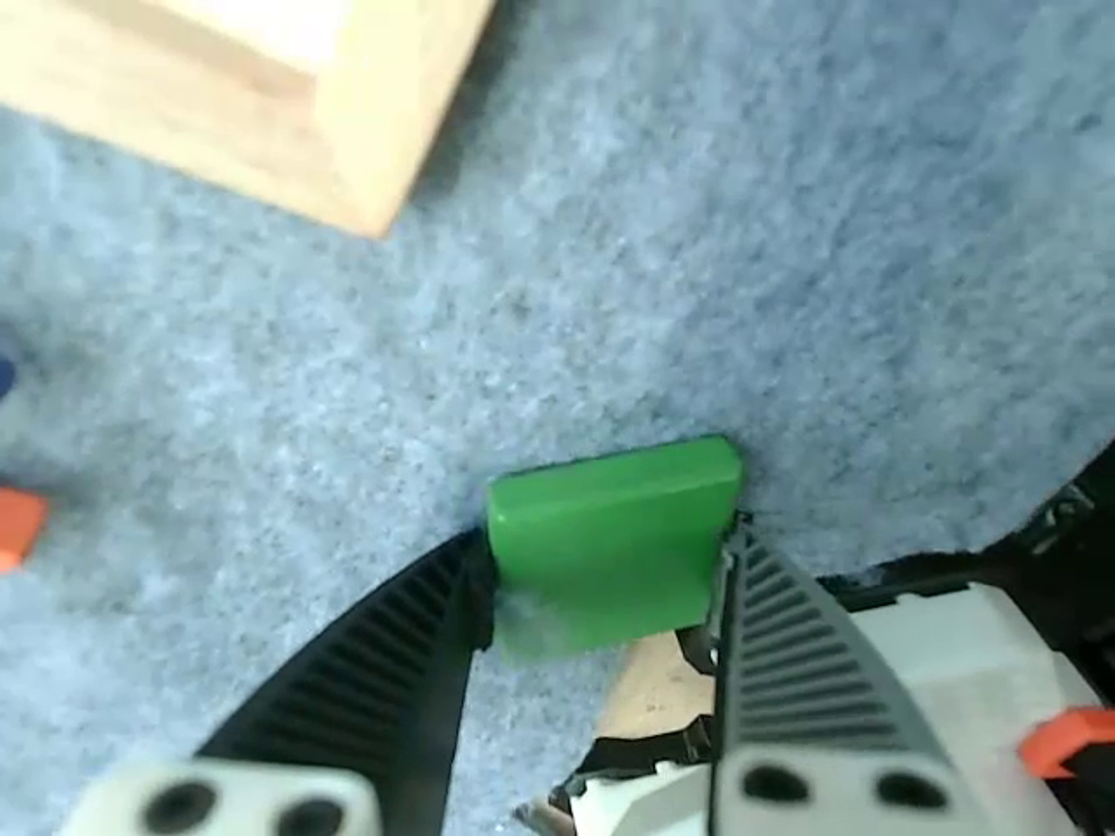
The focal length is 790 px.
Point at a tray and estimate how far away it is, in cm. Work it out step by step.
Location: (333, 105)
Edge pixels: (44, 118), (443, 118)
Apparent size = 443 - 44 = 399 px
True size ≈ 3.2 cm
Depth = focal length * true size / apparent size = 790 * 3.2 / 399 = 6.3 cm
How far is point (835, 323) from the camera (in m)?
0.100
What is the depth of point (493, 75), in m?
0.075
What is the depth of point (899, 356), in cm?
10.6
